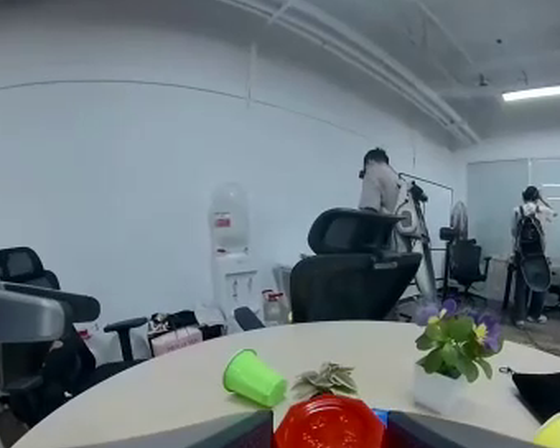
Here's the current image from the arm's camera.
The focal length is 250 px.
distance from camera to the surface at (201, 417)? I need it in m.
0.28 metres
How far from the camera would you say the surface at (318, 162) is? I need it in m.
2.49 metres
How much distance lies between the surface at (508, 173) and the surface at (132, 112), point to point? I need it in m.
4.78 metres
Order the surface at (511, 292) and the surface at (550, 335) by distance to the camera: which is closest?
the surface at (550, 335)
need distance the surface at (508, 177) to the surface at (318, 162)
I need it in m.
3.23 metres
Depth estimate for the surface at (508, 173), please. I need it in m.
3.05 metres
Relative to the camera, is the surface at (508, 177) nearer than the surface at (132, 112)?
no
